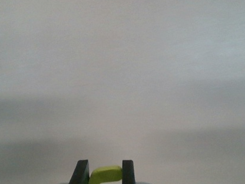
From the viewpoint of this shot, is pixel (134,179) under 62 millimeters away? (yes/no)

No.

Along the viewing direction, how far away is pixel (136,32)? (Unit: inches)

12.0 inches.

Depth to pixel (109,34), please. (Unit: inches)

12.0 inches.

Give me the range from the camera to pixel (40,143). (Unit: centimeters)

31.1 centimeters.

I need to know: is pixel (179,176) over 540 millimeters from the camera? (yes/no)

No.

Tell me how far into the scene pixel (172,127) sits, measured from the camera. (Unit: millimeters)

311 millimeters.

